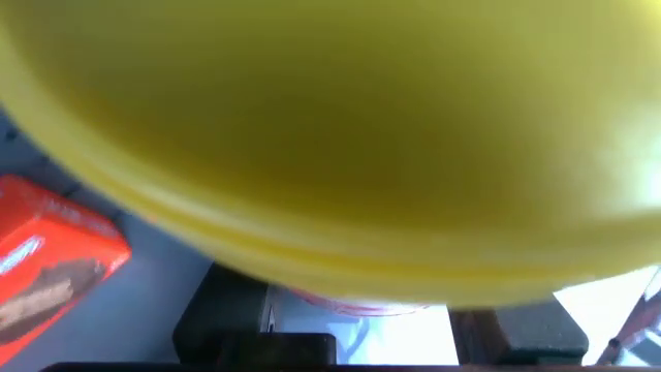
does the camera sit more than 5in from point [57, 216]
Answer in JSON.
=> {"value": true}
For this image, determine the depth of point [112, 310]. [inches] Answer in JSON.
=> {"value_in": 9.9}
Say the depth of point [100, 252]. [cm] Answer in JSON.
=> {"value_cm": 23.8}
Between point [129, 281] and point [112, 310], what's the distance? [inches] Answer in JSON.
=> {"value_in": 0.9}
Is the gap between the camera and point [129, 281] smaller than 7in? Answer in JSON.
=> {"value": false}
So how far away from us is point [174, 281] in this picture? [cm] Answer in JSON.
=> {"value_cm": 26.0}
